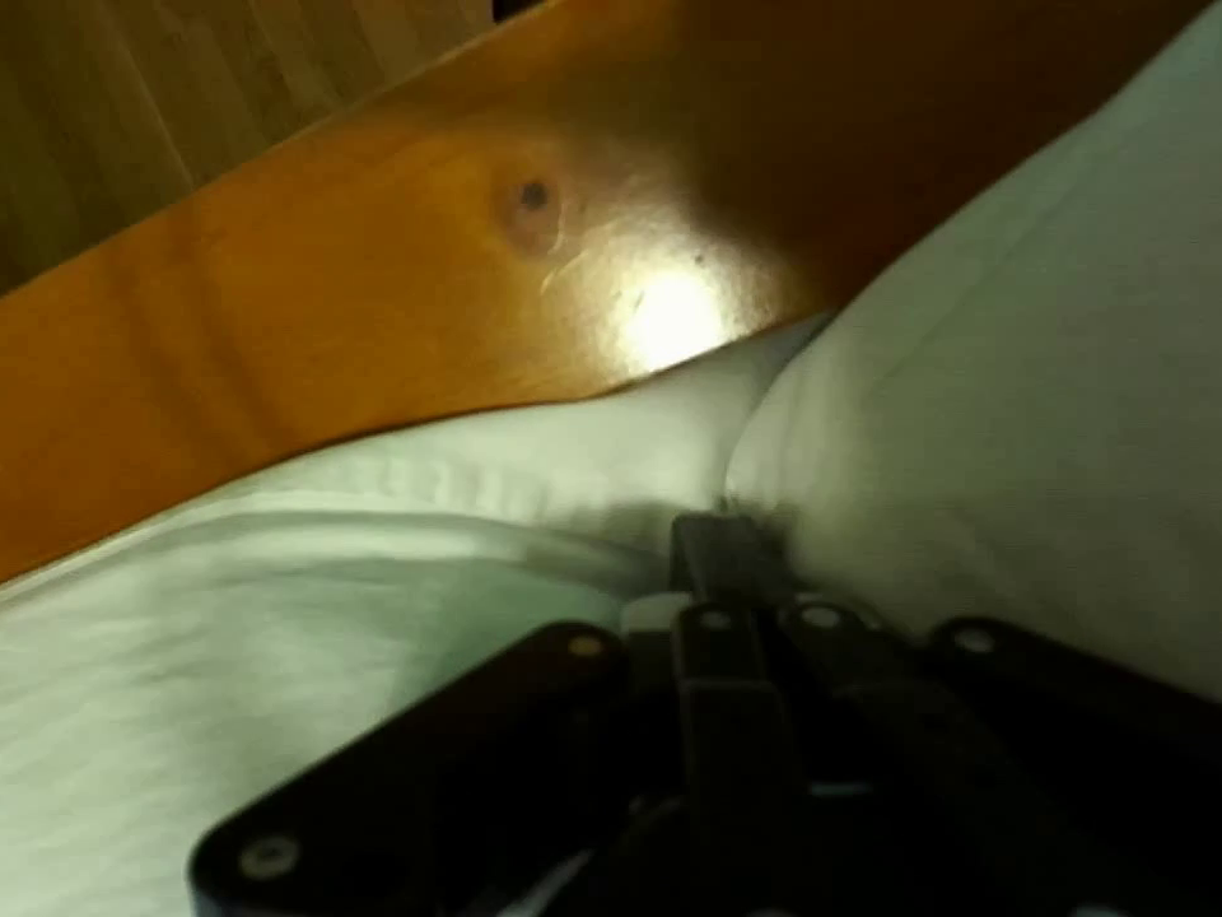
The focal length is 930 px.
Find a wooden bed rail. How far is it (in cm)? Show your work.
Location: (343, 306)
Opposite edges: (380, 96), (494, 408)
Span in the image = sqrt((494 - 380)**2 + (408 - 96)**2) = 332 px
True span ~ 5.9 cm
Distance from the camera = focal length * true span / span in the image = 930 * 5.9 / 332 = 16.5 cm
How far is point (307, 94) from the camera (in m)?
1.13
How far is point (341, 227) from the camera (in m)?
0.17
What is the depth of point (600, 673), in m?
0.12
